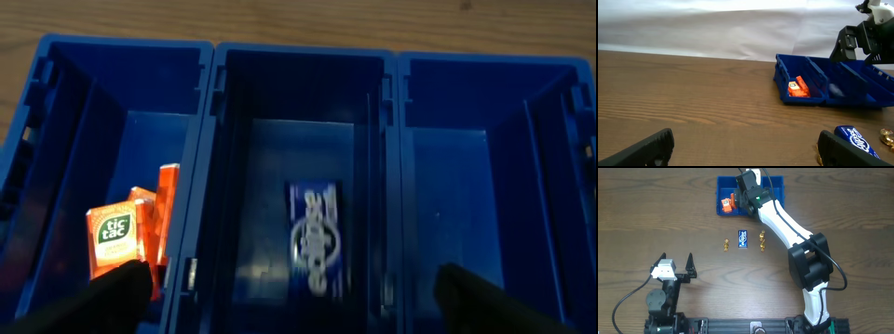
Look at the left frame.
Prompt: What is the depth value of the blue plastic three-compartment tray at pixel [396, 167]? Answer in inches. No need to be exact.
Response: It's roughly 6 inches from the lens.

Prompt: depth of pixel [110, 141]
Answer in inches. No need to be exact.
Response: About 9 inches from the camera.

Prompt: Which sits closer to the camera, pixel [428, 76] or pixel [186, 294], in this frame?
Response: Pixel [186, 294], by the look of it.

Prompt: Determine whether pixel [426, 38] or pixel [589, 125] is closer to the camera.
Response: Pixel [589, 125] is closer to the camera.

Prompt: How far off is pixel [406, 247] from whoever took this picture? Answer in inches. No need to be exact.
Response: Maybe 5 inches.

Prompt: From the camera, how far is pixel [506, 84]? Answer in inches. No need to be exact.
Response: Roughly 7 inches from the viewpoint.

Prompt: How far is the blue plastic three-compartment tray at pixel [396, 167] away from pixel [506, 84]? Answer in inches. No need to be exact.
Response: It's about 4 inches.

